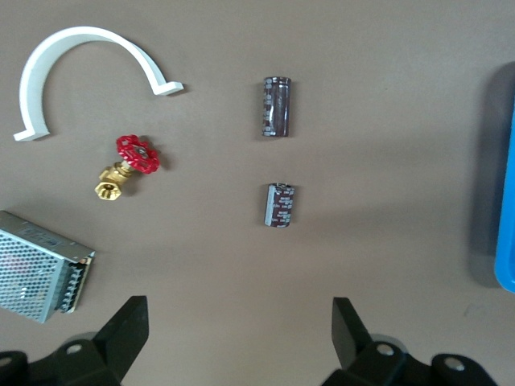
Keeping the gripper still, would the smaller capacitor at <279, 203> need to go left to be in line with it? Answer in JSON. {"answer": true}
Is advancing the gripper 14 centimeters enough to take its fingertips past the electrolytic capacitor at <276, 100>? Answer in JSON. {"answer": false}
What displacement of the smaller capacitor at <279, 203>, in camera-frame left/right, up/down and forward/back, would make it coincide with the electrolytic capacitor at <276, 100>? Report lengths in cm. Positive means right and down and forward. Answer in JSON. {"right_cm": -0.5, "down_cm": -10.7, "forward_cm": -2.3}
